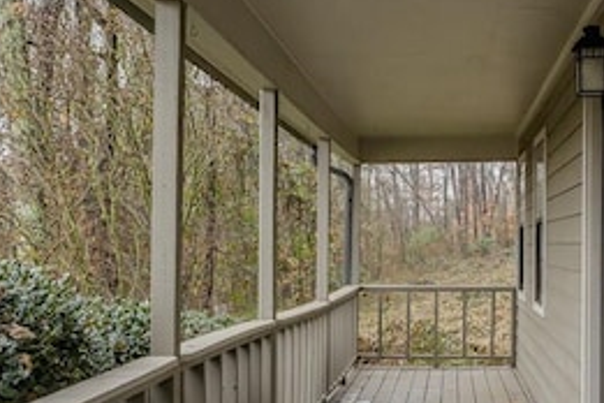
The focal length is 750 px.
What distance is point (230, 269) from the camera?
7.09 m

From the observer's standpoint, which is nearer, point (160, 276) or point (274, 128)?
point (160, 276)

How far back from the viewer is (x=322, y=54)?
16.0ft

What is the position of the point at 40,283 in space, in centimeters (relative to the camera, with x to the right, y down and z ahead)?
(-86, 29, 273)

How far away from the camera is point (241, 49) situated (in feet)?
12.5

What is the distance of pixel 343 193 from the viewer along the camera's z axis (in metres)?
8.80

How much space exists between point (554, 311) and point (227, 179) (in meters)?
3.25

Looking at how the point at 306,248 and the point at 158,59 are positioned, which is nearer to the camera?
the point at 158,59

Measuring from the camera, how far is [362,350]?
9520 millimetres

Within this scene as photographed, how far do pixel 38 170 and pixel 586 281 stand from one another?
371 cm

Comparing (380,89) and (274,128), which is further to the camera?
(380,89)

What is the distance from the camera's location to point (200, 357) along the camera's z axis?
3108 millimetres

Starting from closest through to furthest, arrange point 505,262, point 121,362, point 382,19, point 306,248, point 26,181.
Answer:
point 121,362, point 382,19, point 26,181, point 306,248, point 505,262

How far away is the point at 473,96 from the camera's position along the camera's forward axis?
19.5ft

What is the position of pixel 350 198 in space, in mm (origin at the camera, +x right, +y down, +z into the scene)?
(560, -30, 8296)

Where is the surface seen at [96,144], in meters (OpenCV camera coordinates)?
(-1.41, -0.38, 5.74)

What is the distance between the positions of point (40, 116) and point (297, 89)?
1745mm

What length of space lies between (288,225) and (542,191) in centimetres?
349

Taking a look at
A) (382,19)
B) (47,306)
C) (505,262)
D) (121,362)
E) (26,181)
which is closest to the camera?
(47,306)

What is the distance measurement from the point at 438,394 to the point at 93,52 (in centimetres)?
386

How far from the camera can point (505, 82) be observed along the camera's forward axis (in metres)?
5.42

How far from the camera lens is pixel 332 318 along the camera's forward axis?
6.37 m

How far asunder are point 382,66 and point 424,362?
5067 mm
